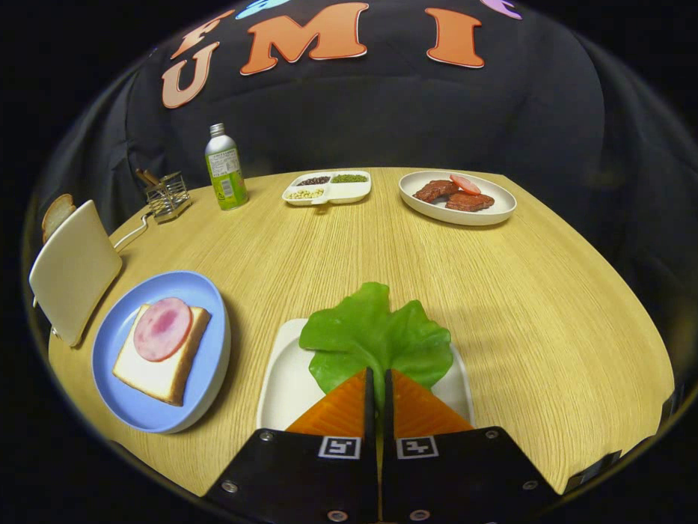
What depth does the camera see the leaf stem @ (378, 368) at (metres)? A rough figure will do. Number only.
0.13
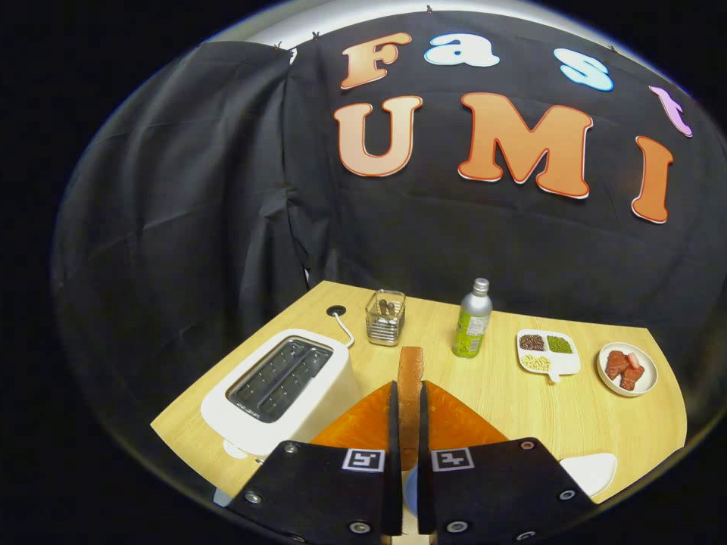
What depth does the camera see pixel (308, 282) at (metres)? A rough figure will do. Number only.
1.14
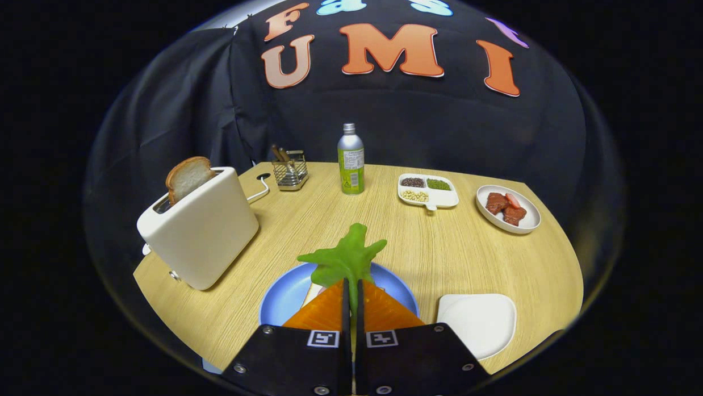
What depth does the camera see the table @ (304, 221) at (metres)? A rough figure will do. Number only.
0.39
